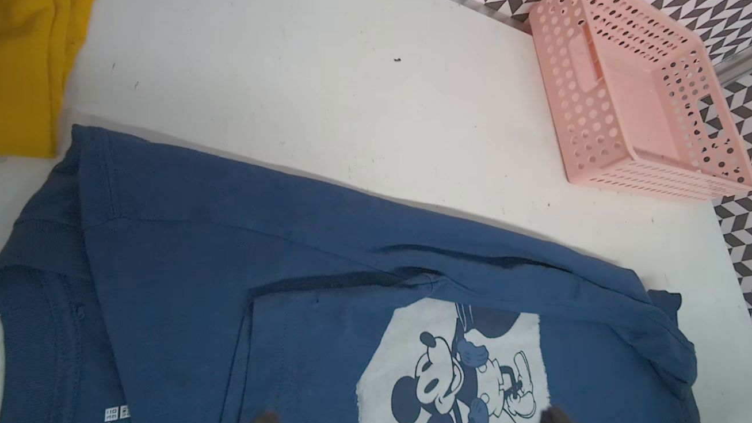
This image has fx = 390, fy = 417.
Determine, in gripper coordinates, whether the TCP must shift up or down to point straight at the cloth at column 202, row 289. down
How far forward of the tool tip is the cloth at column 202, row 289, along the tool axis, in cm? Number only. 12.3
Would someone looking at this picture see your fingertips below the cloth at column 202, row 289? yes
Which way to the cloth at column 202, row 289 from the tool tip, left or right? left
